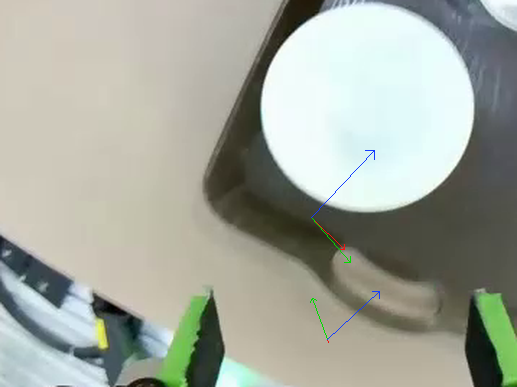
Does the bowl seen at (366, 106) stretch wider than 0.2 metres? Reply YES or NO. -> NO
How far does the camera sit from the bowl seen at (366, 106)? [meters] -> 0.278 metres
